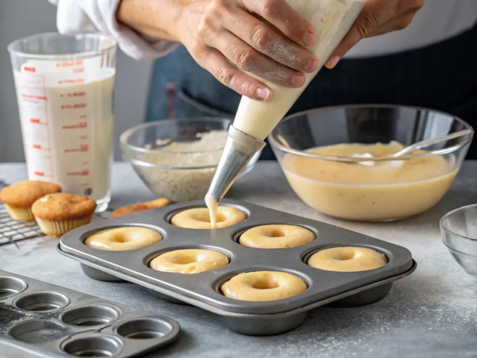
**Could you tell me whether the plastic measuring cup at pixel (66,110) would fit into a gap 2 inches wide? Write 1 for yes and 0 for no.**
0

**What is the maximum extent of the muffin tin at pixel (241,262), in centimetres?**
29 centimetres

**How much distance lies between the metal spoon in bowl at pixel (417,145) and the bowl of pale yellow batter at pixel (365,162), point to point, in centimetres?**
6 centimetres

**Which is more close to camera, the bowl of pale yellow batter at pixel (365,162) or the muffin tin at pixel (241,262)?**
the muffin tin

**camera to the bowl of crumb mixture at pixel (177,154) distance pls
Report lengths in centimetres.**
107 centimetres

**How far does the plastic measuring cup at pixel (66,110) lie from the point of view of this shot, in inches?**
40 inches

